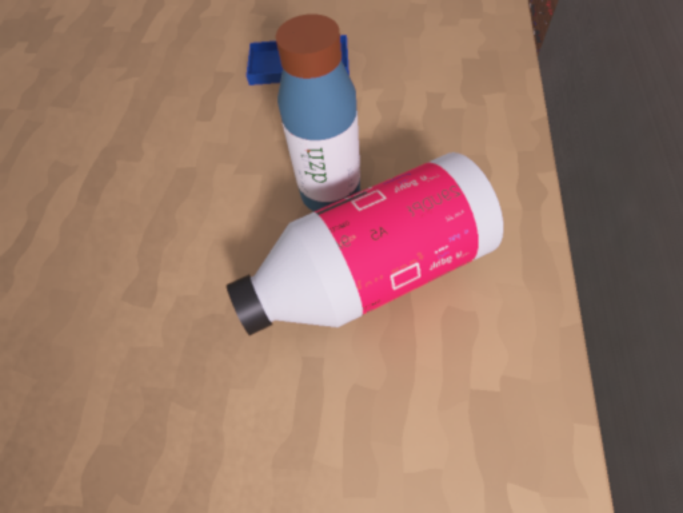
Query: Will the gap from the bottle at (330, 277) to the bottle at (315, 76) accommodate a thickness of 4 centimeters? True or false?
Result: False.
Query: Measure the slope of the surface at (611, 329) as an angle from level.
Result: 90 deg.
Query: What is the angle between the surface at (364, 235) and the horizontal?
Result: 15 deg.
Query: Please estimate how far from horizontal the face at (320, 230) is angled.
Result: 10 deg.
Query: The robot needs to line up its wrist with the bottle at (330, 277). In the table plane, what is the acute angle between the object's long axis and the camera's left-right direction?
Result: 26 deg.
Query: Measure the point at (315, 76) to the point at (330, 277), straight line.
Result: 10 centimeters.
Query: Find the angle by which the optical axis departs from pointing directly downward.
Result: 29 deg.
